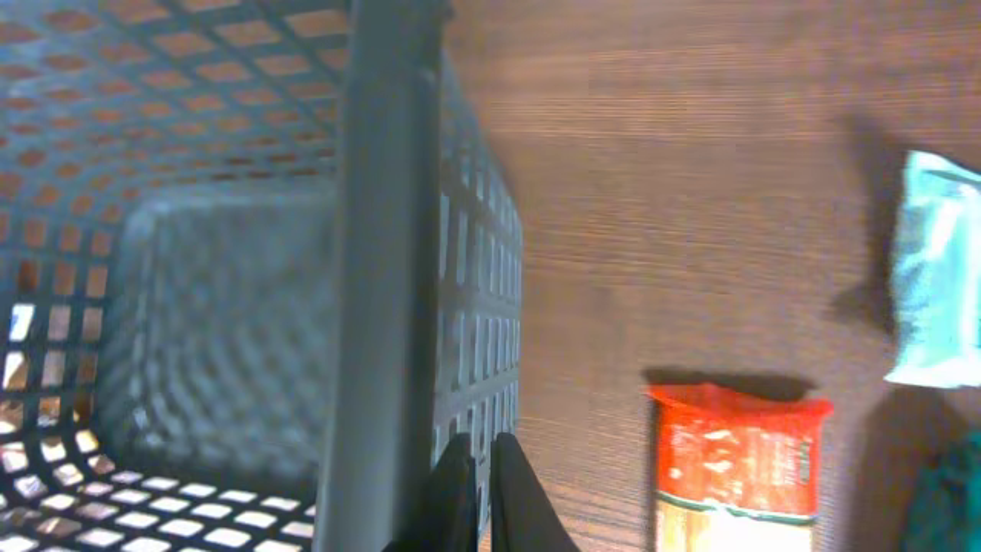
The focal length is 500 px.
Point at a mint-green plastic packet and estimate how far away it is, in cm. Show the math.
Pixel: (938, 230)
Edge pixels: (933, 385), (943, 158)
Span in the image = sqrt((943 - 933)^2 + (385 - 158)^2) = 227 px
Physical span ≈ 11.8 cm
Depth = focal length * physical span / span in the image = 500 * 11.8 / 227 = 26.0 cm
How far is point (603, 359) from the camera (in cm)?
33.7
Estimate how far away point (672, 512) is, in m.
0.289
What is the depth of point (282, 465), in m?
0.373
